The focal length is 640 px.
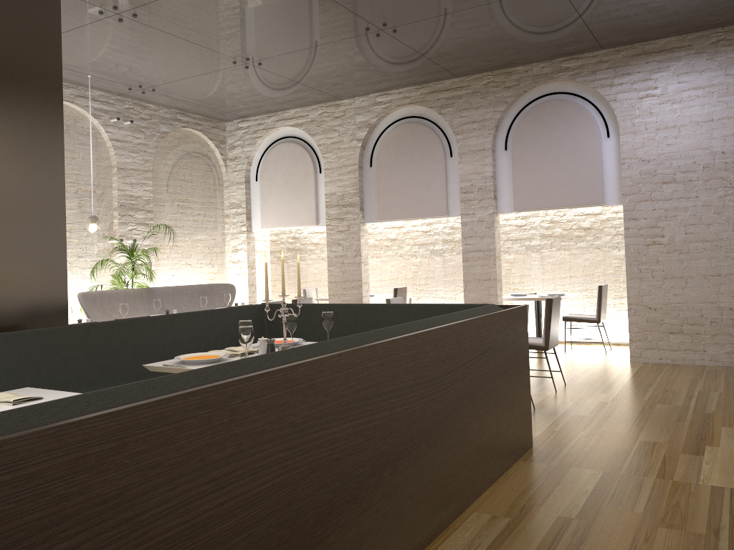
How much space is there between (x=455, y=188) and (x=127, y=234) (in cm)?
471

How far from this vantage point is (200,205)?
10285 millimetres

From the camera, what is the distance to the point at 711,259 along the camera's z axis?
7.29m

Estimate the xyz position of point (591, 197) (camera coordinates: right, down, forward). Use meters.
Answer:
(2.84, -0.65, 8.03)

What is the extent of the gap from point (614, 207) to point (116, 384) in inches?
295

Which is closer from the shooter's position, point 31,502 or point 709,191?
point 31,502

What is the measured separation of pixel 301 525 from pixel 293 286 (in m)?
10.1

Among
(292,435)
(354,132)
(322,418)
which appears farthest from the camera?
(354,132)

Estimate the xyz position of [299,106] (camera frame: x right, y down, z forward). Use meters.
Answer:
(-1.07, -2.27, 10.14)

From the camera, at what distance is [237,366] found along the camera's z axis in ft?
6.88

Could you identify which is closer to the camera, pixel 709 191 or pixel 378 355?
pixel 378 355

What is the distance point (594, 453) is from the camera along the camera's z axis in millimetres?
4193

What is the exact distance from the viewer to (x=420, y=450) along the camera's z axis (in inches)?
114

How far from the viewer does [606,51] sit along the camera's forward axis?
788 centimetres

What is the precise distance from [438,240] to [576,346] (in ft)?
9.19

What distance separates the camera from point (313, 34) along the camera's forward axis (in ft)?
22.9

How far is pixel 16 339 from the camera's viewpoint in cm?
353

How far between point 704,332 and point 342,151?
554 centimetres

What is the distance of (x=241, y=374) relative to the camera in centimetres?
207

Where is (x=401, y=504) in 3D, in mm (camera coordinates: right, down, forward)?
(149, 1097, 2717)

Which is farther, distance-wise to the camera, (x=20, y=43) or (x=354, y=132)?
(x=354, y=132)

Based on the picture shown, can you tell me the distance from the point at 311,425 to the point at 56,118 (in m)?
3.20

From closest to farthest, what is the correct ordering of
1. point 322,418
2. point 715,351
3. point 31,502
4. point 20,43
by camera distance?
point 31,502 → point 322,418 → point 20,43 → point 715,351
